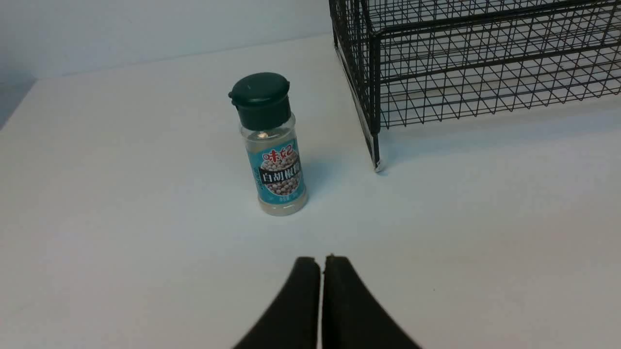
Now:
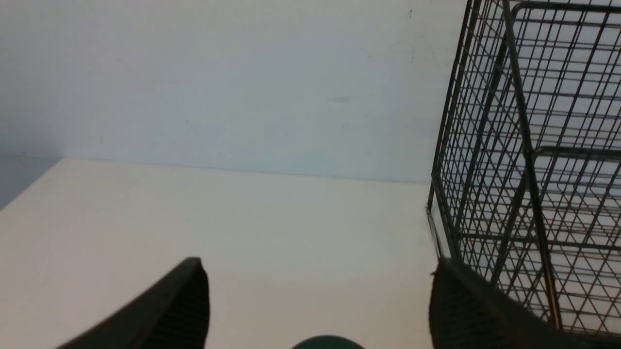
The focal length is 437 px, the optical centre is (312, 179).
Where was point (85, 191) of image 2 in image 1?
[64, 99]
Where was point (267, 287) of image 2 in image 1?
[223, 118]
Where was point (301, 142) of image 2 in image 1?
[224, 19]
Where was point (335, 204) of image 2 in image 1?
[263, 61]
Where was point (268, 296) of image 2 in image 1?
[225, 122]
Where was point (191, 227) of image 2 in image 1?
[156, 100]
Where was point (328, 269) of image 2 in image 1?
hidden
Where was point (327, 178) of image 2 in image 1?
[254, 46]
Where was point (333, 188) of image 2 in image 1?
[259, 51]
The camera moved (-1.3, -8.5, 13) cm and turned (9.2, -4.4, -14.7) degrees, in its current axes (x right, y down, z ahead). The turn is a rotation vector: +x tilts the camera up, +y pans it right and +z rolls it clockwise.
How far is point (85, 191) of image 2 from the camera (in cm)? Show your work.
Same point in image 1: (64, 99)
Lens distortion: small
With the camera's turn undone = (64, 99) rotated by (-9.2, 4.4, 14.7) degrees = (130, 119)
Disparity in y = 119 - 191 = -72 px
Pixels from centre = 119 - 179 = -60 px
Depth = (focal length * move down - pixels from centre * move ahead) / disparity = (437 * (-8.5) - (-60) * 13) / (-72) = (-3714.5 - (-780)) / (-72) = -2934.5 / (-72) = 40.8 cm
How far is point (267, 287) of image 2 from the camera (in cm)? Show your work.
Same point in image 1: (223, 118)
Lens distortion: small
With the camera's turn undone = (223, 118) rotated by (-9.2, 4.4, 14.7) degrees = (267, 172)
Disparity in y = 172 - 287 = -115 px
Pixels from centre = 172 - 179 = -7 px
Depth = (focal length * move down - pixels from centre * move ahead) / disparity = (437 * (-8.5) - (-7) * 13) / (-115) = (-3714.5 - (-91)) / (-115) = -3623.5 / (-115) = 31.5 cm
